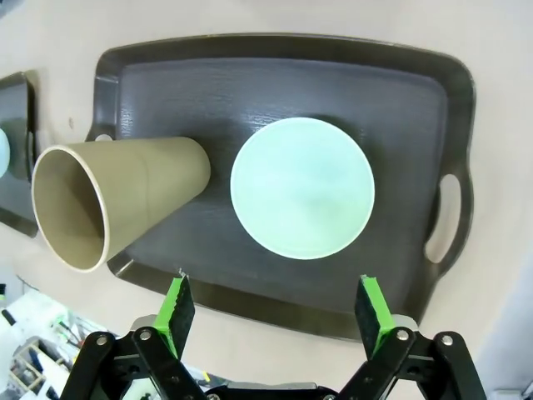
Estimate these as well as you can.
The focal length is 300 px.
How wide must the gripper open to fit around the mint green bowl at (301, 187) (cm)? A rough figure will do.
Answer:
My estimate is 11 cm.
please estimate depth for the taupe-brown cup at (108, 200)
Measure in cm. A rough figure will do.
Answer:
Depth: 16 cm.
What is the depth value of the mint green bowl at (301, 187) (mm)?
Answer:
That's 277 mm.
